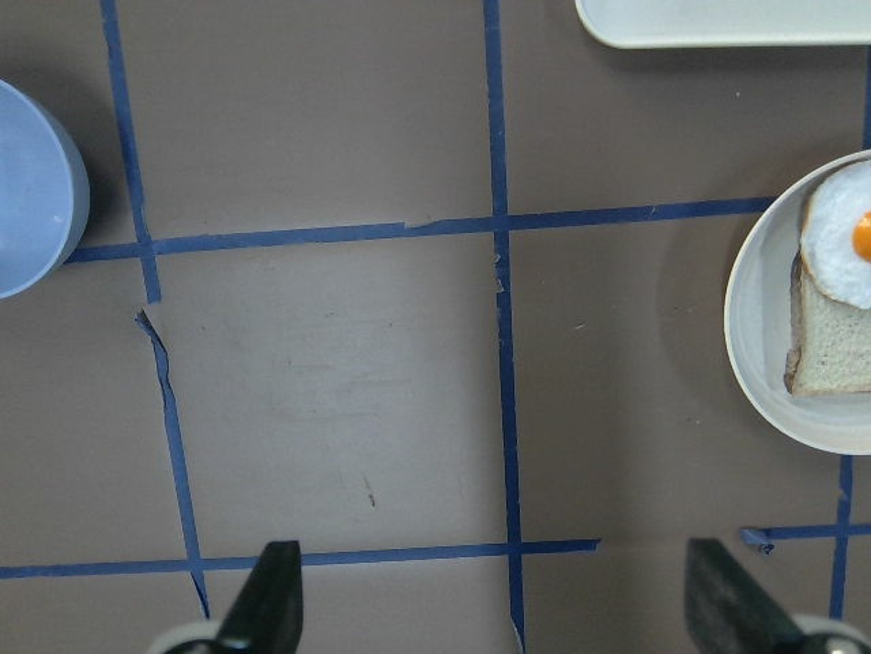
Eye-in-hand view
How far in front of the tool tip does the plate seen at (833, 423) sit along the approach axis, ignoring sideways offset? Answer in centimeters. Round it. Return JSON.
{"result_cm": 27}
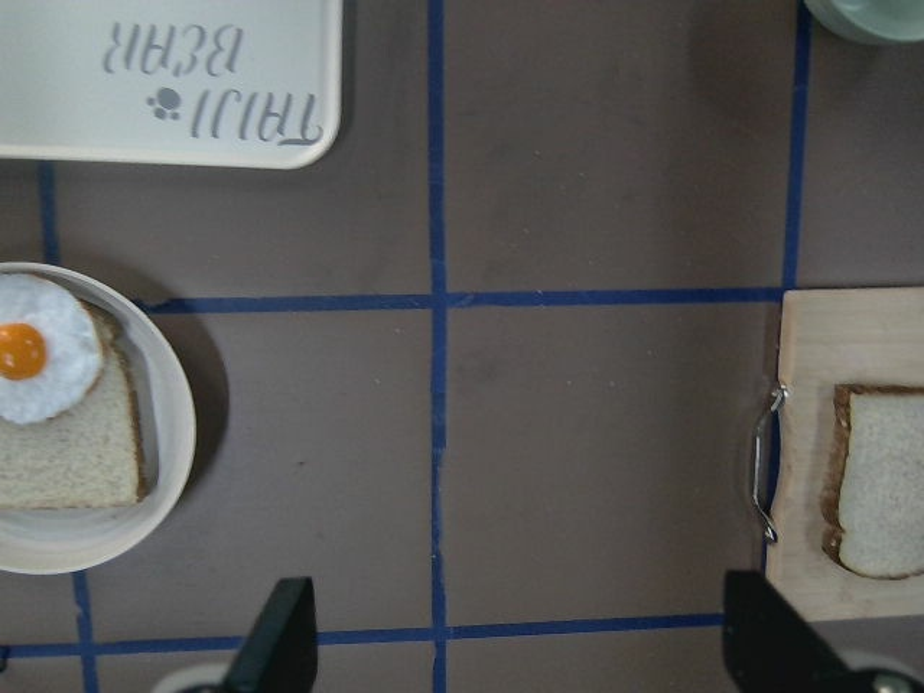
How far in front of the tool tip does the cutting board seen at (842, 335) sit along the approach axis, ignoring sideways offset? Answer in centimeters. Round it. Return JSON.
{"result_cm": 30}
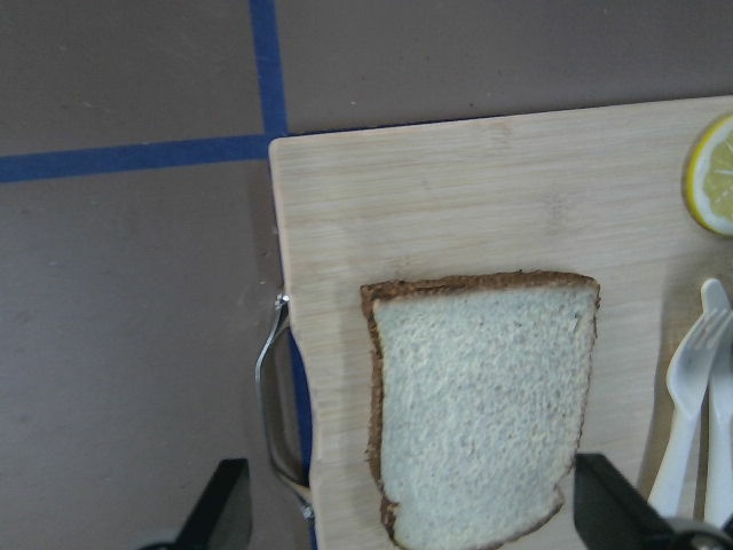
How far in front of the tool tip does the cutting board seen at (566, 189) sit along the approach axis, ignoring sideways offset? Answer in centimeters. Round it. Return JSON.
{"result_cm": 9}
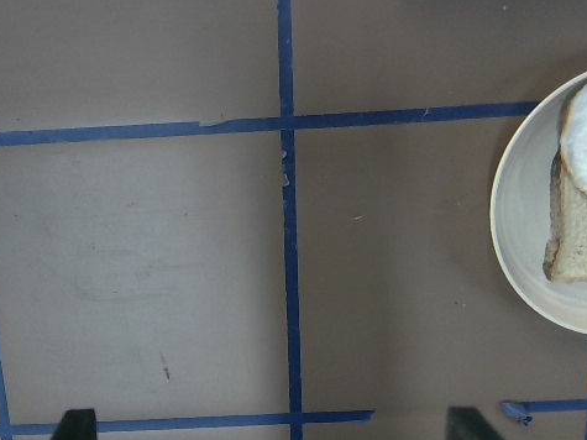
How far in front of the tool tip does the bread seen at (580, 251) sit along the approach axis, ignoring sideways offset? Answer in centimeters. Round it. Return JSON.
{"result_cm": 26}
